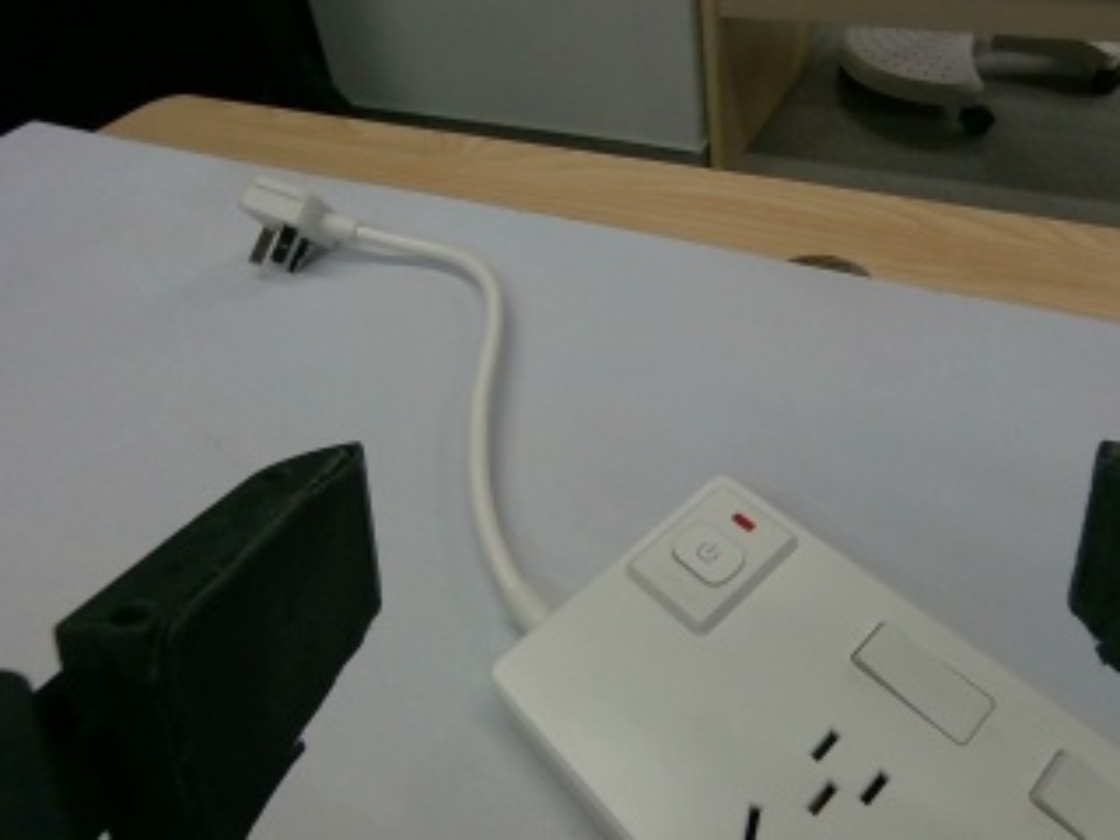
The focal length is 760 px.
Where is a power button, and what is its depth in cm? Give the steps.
Position in the image: (705, 551)
Opposite edges: (683, 533), (732, 573)
Apparent span = sqrt((732 - 683)^2 + (573 - 533)^2) = 63 px
Physical span ≈ 1.7 cm
Depth = focal length * physical span / apparent span = 760 * 1.7 / 63 = 20.5 cm
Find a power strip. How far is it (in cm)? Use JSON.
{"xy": [747, 701], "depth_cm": 17.2}
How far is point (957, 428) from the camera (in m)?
0.25
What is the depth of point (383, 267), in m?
0.35
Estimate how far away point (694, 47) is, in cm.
136.1
